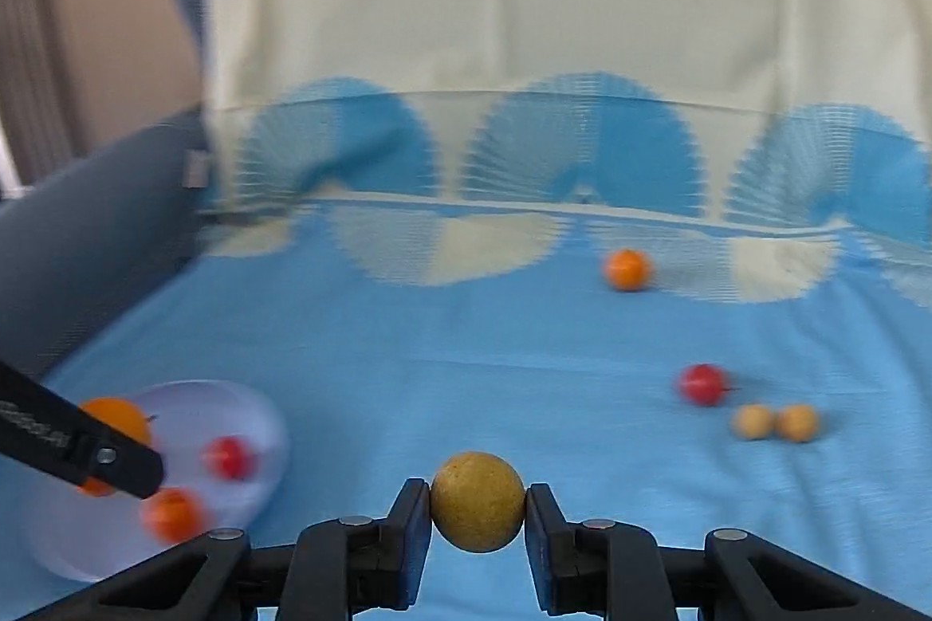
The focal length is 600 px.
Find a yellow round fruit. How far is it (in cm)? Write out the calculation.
Position in the image: (478, 493)
Edges: (477, 452), (477, 552)
Span in the image = 552 − 452 = 100 px
Real span ≈ 2.3 cm
Depth = focal length × real span ÷ span in the image = 600 × 2.3 ÷ 100 = 13.8 cm
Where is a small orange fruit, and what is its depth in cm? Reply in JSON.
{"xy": [173, 514], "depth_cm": 32.2}
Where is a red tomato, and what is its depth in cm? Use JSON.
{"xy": [226, 457], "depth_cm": 37.0}
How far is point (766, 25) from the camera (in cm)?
51.5
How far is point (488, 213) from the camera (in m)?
0.651
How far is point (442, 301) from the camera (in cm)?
54.2
